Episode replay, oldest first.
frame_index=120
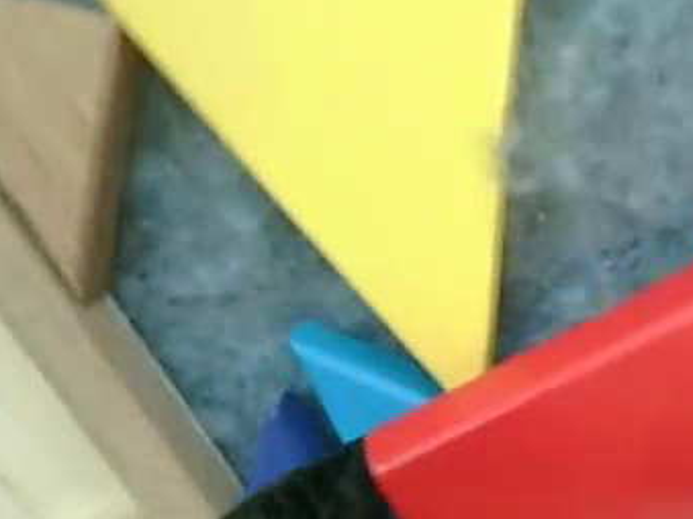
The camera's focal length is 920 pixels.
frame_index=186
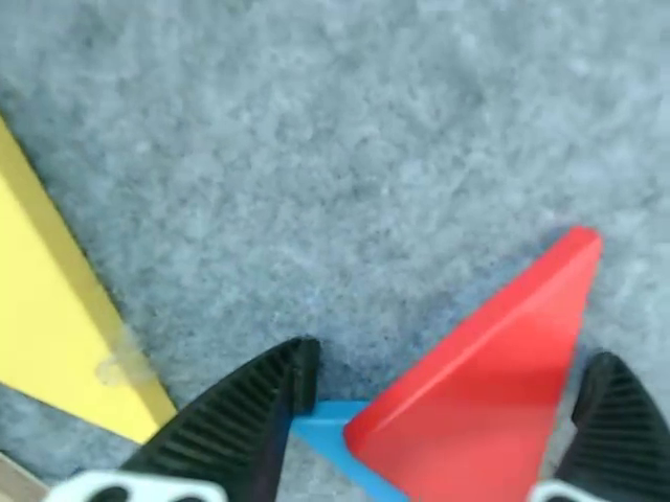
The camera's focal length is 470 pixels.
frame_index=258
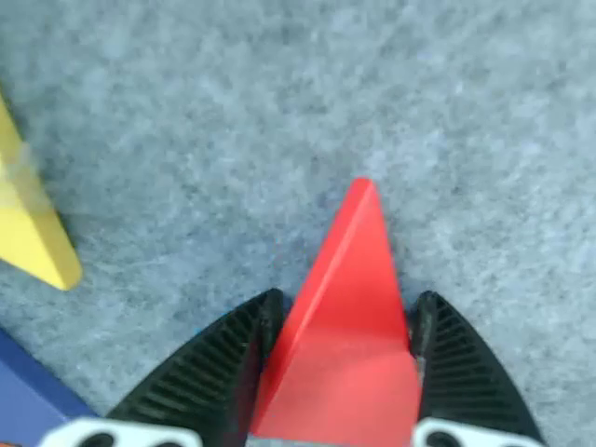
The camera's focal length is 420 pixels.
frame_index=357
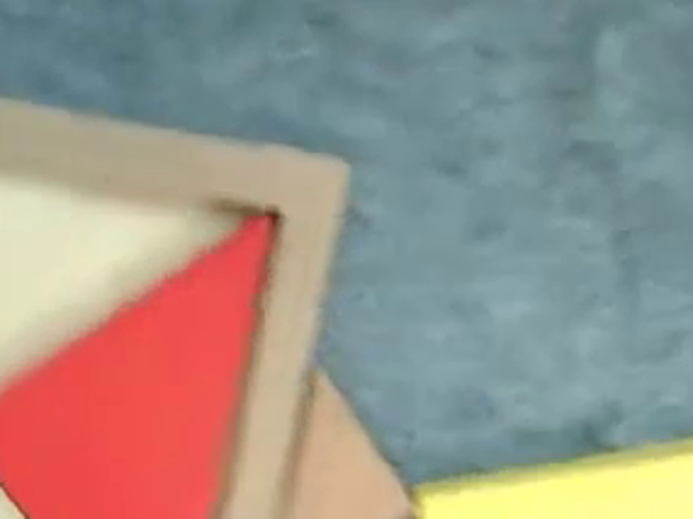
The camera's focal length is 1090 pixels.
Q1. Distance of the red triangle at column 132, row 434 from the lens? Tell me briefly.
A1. 0.193 m from the camera.

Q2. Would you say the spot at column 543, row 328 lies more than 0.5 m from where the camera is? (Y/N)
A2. N

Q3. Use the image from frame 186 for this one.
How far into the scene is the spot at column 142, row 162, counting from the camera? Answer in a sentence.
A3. That's 0.100 m.

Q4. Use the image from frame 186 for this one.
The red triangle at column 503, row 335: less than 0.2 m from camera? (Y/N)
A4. Y

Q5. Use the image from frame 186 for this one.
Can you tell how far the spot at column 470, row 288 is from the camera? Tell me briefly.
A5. Somewhere near 0.106 m.

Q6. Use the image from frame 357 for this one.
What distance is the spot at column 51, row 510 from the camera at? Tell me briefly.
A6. Somewhere near 0.195 m.

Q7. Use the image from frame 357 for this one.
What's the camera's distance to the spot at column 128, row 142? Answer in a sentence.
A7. I'd estimate 0.185 m.

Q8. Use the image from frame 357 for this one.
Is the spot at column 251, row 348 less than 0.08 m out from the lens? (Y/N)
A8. N

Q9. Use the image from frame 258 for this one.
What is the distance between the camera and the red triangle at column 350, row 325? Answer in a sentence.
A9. The red triangle at column 350, row 325 sits about 0.104 m away.

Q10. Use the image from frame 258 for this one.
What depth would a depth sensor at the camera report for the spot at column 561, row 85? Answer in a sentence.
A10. It's 0.090 m away.

